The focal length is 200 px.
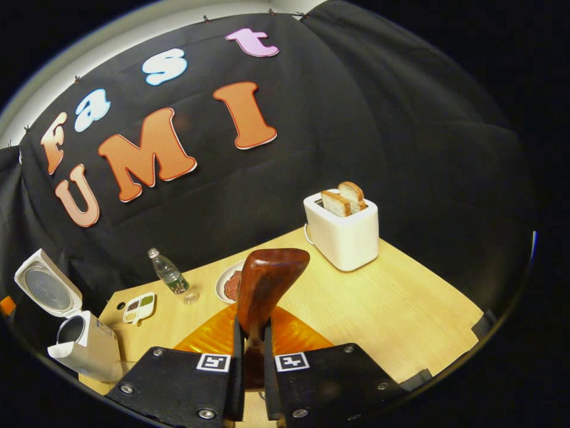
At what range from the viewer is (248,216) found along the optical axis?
743 millimetres

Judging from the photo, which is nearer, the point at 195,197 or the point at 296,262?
the point at 296,262

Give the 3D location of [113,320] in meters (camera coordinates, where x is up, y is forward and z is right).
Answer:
(-0.480, 0.390, -0.632)

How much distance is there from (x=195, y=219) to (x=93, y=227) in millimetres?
536

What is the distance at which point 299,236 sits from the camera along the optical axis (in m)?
0.682

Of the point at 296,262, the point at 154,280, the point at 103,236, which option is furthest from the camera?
the point at 154,280

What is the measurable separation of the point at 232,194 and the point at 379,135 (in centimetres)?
71.0

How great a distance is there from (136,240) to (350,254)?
81.0 cm

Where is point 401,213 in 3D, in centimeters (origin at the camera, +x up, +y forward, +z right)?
(0.8, 79.4, 56.6)

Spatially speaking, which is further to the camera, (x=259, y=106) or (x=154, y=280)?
(x=154, y=280)

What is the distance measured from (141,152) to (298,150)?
0.611 metres

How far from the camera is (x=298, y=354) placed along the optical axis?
6.6 centimetres

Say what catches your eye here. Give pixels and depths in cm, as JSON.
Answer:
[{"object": "wooden spoon", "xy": [265, 286], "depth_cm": 7.9}]

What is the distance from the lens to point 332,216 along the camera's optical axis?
41.2 cm

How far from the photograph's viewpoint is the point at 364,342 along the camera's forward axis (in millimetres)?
247

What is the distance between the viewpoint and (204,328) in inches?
3.41

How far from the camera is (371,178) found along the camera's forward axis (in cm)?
82.9

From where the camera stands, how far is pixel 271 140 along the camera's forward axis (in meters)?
0.671
